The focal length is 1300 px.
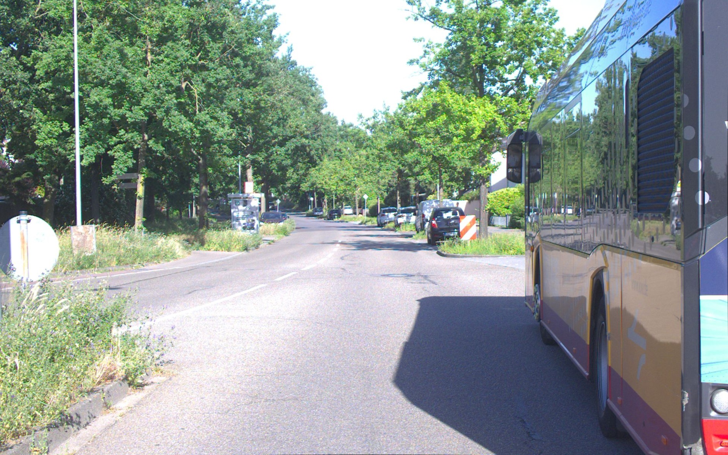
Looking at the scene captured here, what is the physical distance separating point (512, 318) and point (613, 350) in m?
9.38

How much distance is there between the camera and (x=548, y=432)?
907cm

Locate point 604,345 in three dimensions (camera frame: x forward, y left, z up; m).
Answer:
(9.09, -1.70, -0.85)

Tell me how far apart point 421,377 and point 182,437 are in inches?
136

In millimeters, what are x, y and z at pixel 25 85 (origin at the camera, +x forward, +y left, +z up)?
(46501, 12011, 4889)

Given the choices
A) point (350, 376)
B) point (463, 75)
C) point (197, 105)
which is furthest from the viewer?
point (197, 105)

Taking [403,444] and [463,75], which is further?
[463,75]

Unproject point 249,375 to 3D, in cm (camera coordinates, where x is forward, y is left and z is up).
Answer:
(1198, 103, -140)

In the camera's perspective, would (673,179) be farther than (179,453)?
No

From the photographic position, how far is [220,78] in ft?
165

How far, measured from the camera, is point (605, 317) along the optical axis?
9.04 m

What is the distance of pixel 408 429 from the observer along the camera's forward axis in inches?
361

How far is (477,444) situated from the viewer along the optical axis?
8.56m

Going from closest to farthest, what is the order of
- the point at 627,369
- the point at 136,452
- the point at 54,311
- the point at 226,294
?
the point at 627,369, the point at 136,452, the point at 54,311, the point at 226,294

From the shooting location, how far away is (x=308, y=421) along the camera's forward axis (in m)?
9.48

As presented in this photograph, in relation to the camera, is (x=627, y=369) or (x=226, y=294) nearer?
(x=627, y=369)

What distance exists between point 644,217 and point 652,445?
1188 mm

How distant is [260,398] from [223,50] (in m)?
33.1

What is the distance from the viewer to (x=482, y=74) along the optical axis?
4160 cm

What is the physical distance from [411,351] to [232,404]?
401cm

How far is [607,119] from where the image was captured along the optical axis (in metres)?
8.79

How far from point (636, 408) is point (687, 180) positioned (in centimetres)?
221

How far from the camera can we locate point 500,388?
1111 centimetres
